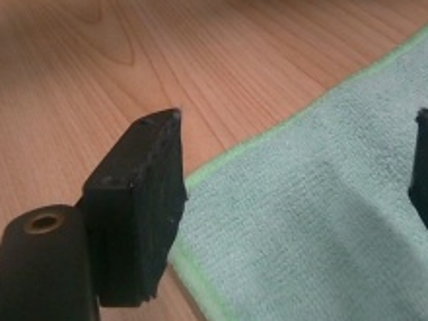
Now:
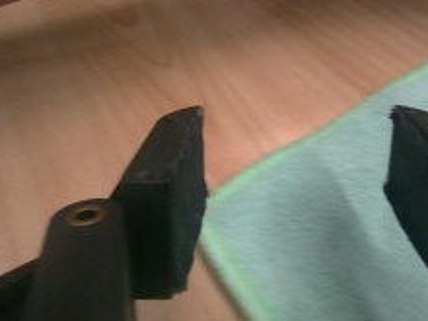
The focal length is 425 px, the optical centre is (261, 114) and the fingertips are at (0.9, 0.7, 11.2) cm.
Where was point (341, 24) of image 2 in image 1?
[304, 18]
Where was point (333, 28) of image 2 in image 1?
[296, 22]
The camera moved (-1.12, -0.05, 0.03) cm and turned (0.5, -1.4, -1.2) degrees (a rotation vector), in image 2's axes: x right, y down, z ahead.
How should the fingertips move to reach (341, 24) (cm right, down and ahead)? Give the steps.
In image 1: (304, 18)
Lens distortion: small
Without the rotation = (304, 18) rotated by (-0.5, 1.4, 1.2) degrees = (316, 23)
Disparity in x = 316 - 341 = -25 px
Pixels from centre = 316 - 261 = 55 px
Depth = (focal length × move right - pixels from centre × move ahead) / disparity = (425 × (-1.12) - 55 × 0.03) / (-25) = (-476 - 1.65) / (-25) = -477.65 / (-25) = 19.1 cm
Right of the camera = (x - centre x) × depth / focal length = (341 - 261) × 19.1 / 425 = 3.6 cm
Down from the camera = (y - centre y) × depth / focal length = (24 - 114) × 19.1 / 425 = -4.0 cm
From the fingertips = (right, down, depth) - fingertips = (3.6, -4.0, 19.1) - (0.9, 0.7, 11.2) = (2.7, -4.7, 7.9) cm
Between the fingers? no
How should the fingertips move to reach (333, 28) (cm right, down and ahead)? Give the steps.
In image 1: (296, 22)
Lens distortion: small
Without the rotation = (296, 22) rotated by (-0.5, 1.4, 1.2) degrees = (308, 27)
Disparity in x = 308 - 333 = -25 px
Pixels from centre = 308 - 261 = 47 px
Depth = (focal length × move right - pixels from centre × move ahead) / disparity = (425 × (-1.12) - 47 × 0.03) / (-25) = (-476 - 1.41) / (-25) = -477.41 / (-25) = 19.1 cm
Right of the camera = (x - centre x) × depth / focal length = (333 - 261) × 19.1 / 425 = 3.2 cm
Down from the camera = (y - centre y) × depth / focal length = (28 - 114) × 19.1 / 425 = -3.9 cm
From the fingertips = (right, down, depth) - fingertips = (3.2, -3.9, 19.1) - (0.9, 0.7, 11.2) = (2.3, -4.6, 7.9) cm
Between the fingers? no
